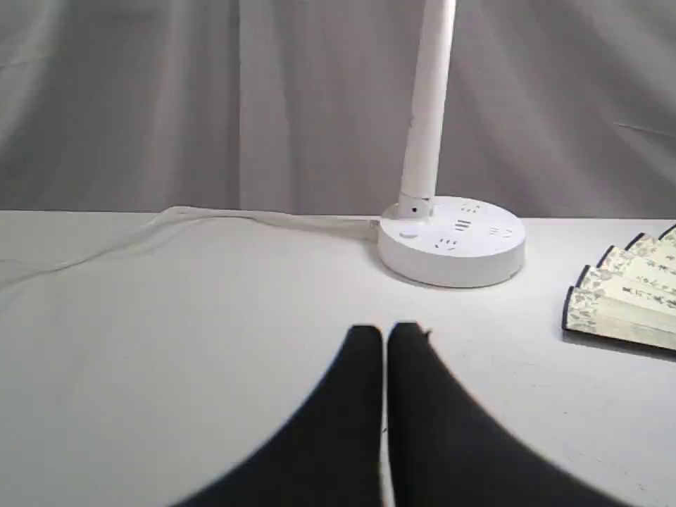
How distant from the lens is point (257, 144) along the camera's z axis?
139.2 cm

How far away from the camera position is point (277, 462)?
0.236 ft

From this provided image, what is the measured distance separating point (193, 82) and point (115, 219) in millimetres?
740

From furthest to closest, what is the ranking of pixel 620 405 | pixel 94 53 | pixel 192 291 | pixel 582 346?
pixel 94 53 > pixel 192 291 > pixel 582 346 > pixel 620 405

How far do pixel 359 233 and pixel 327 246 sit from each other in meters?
0.04

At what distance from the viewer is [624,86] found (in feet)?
4.74

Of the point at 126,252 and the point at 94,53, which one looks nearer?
the point at 126,252

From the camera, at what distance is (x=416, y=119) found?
574 millimetres

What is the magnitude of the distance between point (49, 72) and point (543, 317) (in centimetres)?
123.9

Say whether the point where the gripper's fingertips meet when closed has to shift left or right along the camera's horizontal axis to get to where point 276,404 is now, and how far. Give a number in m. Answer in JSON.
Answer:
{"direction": "left", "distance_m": 0.049}

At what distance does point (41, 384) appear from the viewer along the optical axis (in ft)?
1.49

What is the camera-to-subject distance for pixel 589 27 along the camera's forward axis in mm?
1395

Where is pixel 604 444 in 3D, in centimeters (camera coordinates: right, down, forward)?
(16.6, 11.9, 39.6)

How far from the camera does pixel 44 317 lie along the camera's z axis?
527mm

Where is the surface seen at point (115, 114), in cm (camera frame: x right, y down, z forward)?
(-47.9, -30.2, 139.3)

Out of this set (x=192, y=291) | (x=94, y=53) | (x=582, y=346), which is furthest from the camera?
(x=94, y=53)

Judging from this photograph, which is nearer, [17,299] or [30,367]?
[30,367]

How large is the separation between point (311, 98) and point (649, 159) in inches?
33.08

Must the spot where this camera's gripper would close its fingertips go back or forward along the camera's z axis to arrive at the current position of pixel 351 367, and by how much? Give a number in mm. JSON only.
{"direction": "back", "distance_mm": 25}

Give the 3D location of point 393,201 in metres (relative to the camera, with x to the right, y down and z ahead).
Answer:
(0.128, -0.120, 1.436)

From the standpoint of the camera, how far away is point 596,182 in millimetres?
1536

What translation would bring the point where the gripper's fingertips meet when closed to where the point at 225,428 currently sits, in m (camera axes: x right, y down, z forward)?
(-0.079, 0.087, 0.290)

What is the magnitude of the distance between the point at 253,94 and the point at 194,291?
2.876 feet

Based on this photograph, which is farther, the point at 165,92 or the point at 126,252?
the point at 165,92

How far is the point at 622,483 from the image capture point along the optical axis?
1.210 ft

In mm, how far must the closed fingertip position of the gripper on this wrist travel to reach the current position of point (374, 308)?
416

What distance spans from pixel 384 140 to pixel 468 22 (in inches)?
13.14
